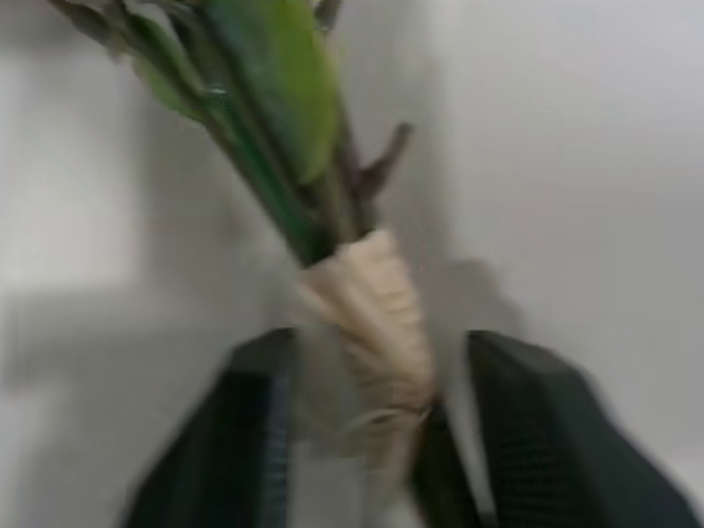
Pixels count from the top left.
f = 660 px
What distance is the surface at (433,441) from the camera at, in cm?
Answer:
9.6 cm
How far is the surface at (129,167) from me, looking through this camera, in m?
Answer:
0.123 m
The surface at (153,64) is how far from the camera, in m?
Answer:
0.102 m
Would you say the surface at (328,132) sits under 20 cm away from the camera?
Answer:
Yes
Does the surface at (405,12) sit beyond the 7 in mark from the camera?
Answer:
No
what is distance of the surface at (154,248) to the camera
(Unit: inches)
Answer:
4.7 in
